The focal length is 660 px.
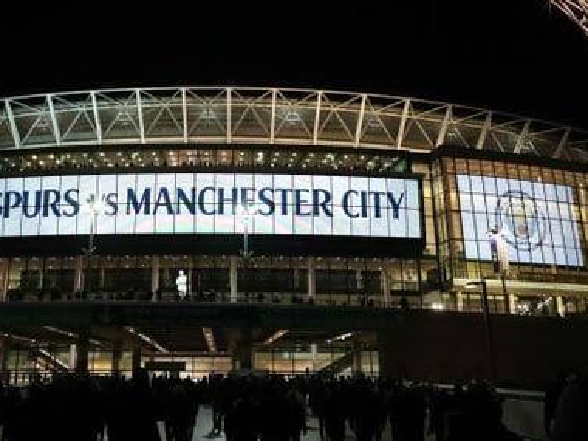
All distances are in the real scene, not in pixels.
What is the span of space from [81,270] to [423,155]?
32.7 meters

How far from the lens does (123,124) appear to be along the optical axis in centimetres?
6897

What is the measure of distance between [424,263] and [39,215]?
113ft

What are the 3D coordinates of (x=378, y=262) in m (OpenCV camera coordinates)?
(7.55, 3.70, 61.23)

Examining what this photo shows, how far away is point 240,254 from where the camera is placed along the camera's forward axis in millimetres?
55043

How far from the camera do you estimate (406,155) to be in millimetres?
60631

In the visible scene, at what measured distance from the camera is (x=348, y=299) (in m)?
60.1

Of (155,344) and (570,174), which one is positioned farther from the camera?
(570,174)

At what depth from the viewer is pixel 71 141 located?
227 feet

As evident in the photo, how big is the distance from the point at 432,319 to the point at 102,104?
38.5 m

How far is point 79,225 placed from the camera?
5472cm

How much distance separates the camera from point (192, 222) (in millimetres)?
55820

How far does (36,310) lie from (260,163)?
26.9 metres

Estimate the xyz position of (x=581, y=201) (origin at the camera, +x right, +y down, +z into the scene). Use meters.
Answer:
(26.47, -1.86, 63.65)

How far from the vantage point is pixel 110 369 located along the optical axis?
5750 cm

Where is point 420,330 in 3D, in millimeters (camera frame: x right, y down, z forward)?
(7849, 6833, 43156)

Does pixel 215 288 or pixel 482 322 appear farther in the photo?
pixel 215 288

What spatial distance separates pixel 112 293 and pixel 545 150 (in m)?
50.8

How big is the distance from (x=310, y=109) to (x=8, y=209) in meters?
31.0

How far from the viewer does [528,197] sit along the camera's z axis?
203 ft

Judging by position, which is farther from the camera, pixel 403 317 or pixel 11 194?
pixel 11 194

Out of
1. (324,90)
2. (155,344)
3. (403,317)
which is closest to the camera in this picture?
(403,317)

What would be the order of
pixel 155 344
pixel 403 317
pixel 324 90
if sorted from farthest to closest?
pixel 324 90
pixel 155 344
pixel 403 317
